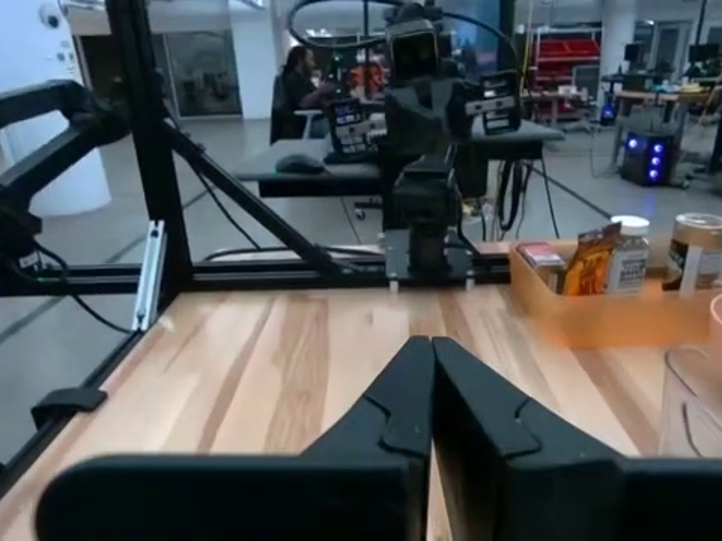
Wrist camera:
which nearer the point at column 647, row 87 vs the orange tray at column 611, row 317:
The orange tray at column 611, row 317.
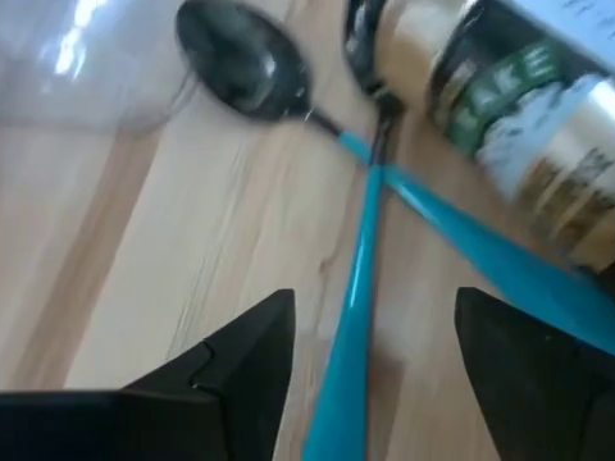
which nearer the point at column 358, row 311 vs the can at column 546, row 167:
The can at column 546, row 167.
